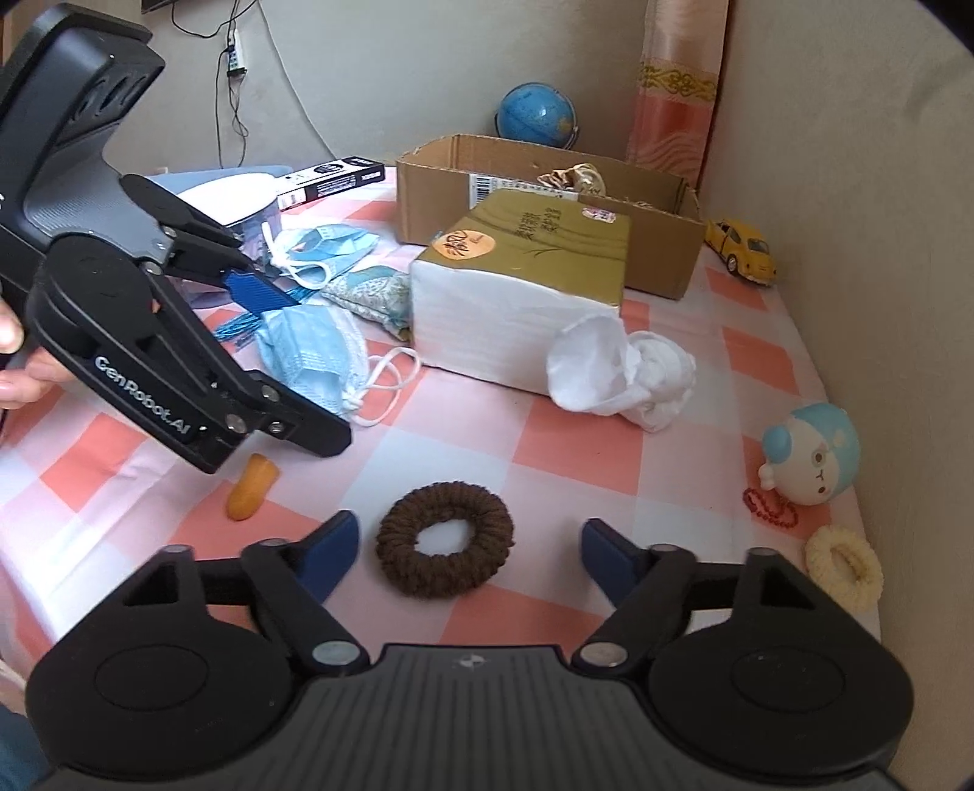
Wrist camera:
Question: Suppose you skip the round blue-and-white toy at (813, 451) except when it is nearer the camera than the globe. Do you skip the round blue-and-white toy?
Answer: no

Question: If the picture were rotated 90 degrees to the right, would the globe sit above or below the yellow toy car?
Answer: above

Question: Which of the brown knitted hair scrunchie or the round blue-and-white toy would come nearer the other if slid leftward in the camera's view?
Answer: the round blue-and-white toy

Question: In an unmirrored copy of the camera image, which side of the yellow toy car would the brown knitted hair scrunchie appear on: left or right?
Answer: left

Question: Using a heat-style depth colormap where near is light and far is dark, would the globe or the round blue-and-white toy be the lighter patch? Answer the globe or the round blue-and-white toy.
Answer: the round blue-and-white toy

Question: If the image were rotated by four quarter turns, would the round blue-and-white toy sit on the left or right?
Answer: right

